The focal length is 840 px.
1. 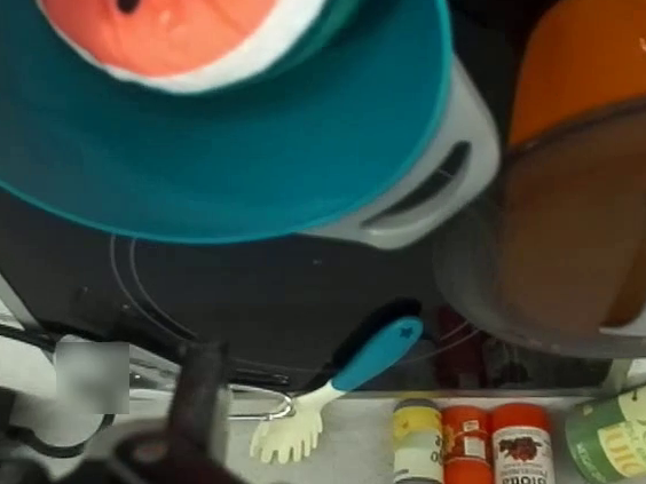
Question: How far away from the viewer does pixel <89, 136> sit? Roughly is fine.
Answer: Roughly 22 centimetres

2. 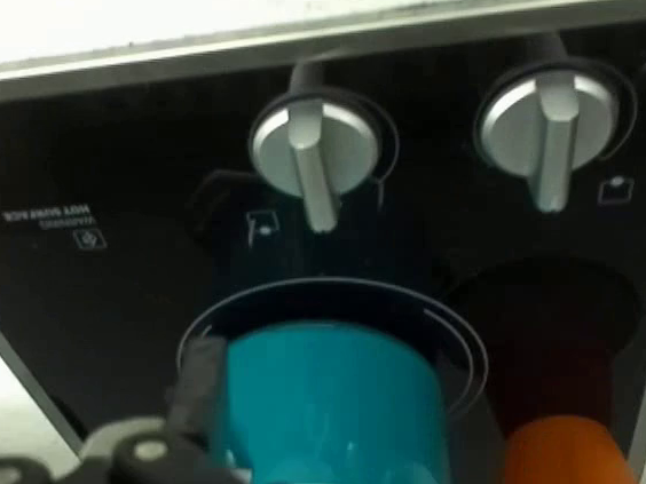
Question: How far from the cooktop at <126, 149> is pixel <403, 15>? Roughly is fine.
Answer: Roughly 11 centimetres

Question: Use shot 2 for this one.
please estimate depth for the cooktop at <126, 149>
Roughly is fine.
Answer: Roughly 29 centimetres

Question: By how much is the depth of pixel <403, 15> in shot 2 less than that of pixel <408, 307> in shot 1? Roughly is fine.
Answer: 14 centimetres

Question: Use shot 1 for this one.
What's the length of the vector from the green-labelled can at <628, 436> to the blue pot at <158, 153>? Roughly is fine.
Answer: Roughly 30 centimetres

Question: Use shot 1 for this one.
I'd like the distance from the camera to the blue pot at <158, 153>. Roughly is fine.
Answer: Roughly 22 centimetres

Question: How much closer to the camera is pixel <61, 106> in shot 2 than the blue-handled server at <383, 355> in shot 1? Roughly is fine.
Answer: 12 centimetres

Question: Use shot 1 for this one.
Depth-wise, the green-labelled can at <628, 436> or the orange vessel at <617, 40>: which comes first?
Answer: The orange vessel

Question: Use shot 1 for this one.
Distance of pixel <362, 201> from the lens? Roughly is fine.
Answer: Roughly 19 centimetres

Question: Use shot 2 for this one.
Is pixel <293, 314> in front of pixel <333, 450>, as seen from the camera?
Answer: Nope

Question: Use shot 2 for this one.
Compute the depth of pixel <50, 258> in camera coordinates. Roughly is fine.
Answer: Roughly 34 centimetres

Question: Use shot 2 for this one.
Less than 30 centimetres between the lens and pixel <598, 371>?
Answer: Nope

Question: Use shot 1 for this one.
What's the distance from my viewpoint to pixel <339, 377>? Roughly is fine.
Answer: Roughly 42 centimetres

